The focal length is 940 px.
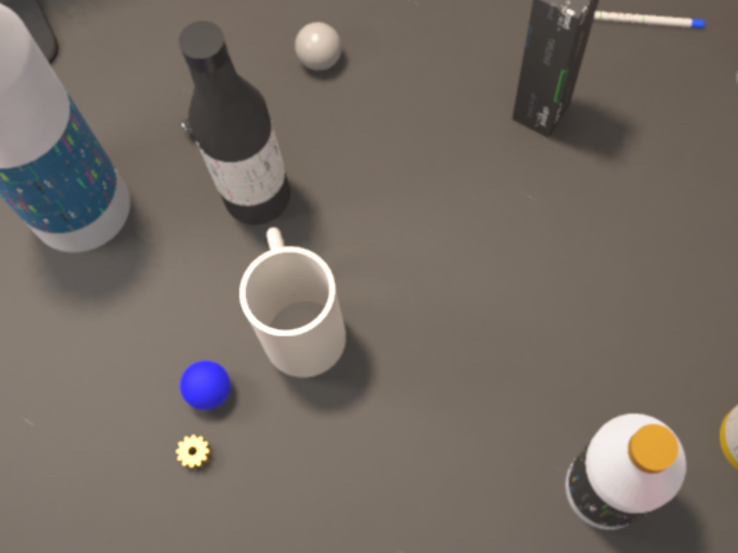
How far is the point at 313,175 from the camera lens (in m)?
0.857

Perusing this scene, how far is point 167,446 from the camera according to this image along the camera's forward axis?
77.3cm

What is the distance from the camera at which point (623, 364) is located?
2.554ft

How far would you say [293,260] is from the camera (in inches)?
28.49

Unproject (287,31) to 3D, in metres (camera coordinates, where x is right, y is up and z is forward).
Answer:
(-0.078, 0.235, 0.916)

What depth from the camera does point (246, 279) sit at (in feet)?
2.297

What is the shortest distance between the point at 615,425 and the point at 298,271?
0.270m

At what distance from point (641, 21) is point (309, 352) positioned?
0.463 metres

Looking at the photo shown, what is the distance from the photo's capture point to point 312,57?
2.843 feet

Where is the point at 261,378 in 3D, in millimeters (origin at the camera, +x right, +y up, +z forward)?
(-89, -85, 790)

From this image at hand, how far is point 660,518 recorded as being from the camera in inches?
28.79

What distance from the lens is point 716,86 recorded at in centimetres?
87.2

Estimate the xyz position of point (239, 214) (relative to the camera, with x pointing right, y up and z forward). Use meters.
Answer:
(-0.112, 0.054, 0.827)

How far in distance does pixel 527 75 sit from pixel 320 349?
0.952 ft

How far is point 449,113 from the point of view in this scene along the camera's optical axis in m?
0.874
